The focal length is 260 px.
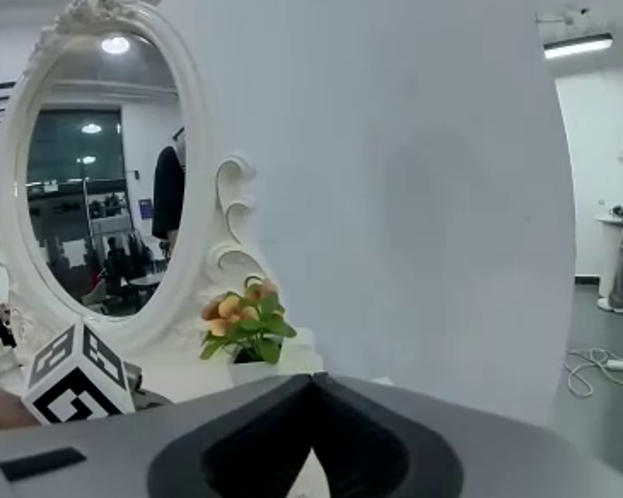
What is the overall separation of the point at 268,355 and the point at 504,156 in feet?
1.48

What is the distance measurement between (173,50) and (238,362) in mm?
473

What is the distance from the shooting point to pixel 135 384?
20.5cm

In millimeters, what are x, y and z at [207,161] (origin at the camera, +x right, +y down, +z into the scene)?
(-150, -128, 349)

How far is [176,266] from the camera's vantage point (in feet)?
1.21

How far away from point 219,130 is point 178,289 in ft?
0.81

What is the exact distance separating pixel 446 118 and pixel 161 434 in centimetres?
51.6

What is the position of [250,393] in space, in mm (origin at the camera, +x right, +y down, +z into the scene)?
(-22, 53, 86)

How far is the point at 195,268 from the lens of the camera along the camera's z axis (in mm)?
368

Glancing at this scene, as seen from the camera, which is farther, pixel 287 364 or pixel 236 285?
pixel 236 285

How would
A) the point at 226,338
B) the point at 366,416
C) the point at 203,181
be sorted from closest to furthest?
1. the point at 366,416
2. the point at 226,338
3. the point at 203,181

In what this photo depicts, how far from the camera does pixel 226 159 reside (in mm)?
345

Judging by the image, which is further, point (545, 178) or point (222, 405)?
point (545, 178)

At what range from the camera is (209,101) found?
1.109 feet

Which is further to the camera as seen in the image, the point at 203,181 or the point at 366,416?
the point at 203,181

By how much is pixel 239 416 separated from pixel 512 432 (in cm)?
8.0

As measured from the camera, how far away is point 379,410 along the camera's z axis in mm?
73

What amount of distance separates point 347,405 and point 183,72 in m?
0.46

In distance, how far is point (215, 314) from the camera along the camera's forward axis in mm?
314

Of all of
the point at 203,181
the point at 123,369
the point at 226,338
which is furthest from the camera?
the point at 203,181

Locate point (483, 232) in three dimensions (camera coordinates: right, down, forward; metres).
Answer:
(0.290, -0.028, 0.389)

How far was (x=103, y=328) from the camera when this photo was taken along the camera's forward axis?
384mm

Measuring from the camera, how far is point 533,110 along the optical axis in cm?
29.9
